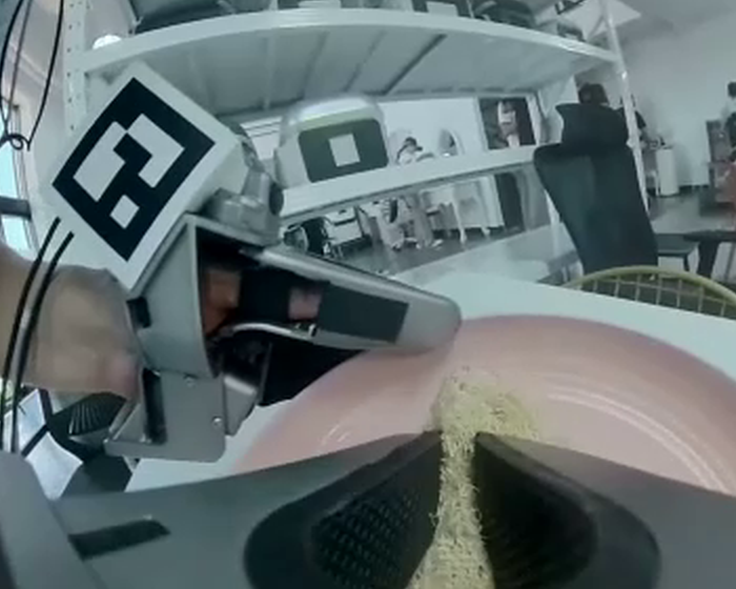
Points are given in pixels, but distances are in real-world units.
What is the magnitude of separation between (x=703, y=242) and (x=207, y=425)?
133.4 centimetres

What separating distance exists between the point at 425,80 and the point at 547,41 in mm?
532

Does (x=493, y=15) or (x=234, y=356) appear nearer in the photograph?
(x=234, y=356)

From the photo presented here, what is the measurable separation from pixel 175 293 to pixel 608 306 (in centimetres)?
41.1

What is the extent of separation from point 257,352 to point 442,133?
4.435m

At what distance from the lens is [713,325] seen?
0.191m

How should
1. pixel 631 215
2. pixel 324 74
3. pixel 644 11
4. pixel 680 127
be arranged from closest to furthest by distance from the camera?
pixel 631 215, pixel 324 74, pixel 644 11, pixel 680 127

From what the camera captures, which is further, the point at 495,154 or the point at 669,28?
the point at 669,28

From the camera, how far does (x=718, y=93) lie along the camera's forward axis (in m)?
2.050

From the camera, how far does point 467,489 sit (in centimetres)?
10.6

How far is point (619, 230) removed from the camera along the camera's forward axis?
0.819 m

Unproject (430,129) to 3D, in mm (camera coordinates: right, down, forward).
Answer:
(756, -2269, 3996)

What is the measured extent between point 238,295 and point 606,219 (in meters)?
1.085

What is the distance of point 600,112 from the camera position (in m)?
0.778

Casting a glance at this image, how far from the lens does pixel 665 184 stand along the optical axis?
118.59 inches

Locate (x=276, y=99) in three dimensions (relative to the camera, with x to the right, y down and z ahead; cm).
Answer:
(-38.3, -72.6, 113.1)

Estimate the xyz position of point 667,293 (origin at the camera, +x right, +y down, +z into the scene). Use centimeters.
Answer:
(50.6, 0.5, 38.9)

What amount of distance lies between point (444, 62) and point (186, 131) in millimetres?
1244

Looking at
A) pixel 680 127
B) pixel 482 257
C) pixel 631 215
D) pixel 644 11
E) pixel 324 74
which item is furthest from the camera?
pixel 680 127

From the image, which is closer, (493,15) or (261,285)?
(261,285)

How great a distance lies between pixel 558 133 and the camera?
1.505 metres

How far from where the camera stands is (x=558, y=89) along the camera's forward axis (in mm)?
1368

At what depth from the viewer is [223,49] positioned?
671 millimetres
